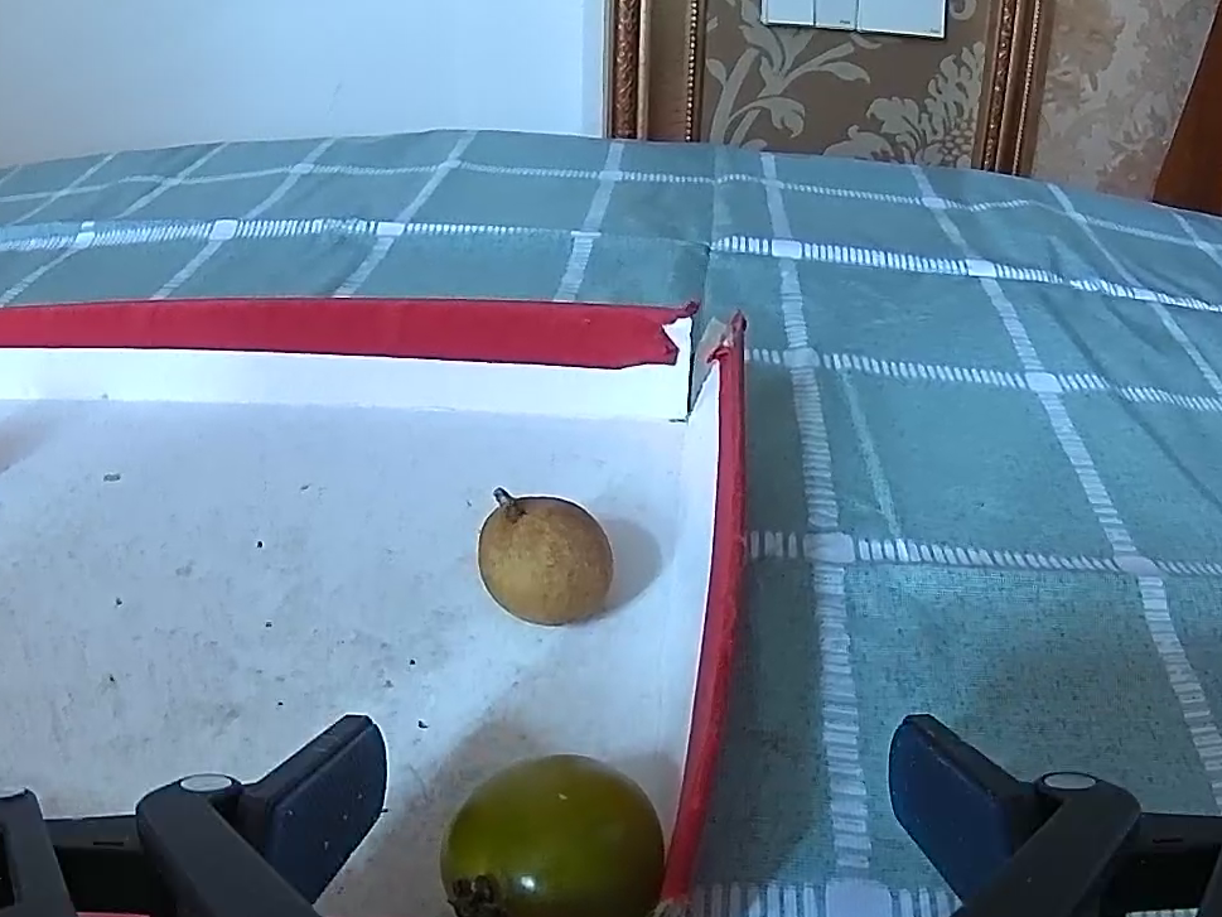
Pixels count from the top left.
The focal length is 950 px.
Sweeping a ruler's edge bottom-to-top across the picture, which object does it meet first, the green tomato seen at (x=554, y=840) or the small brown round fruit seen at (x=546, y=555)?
the green tomato
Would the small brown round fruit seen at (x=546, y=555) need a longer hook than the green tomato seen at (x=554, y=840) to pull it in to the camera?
yes
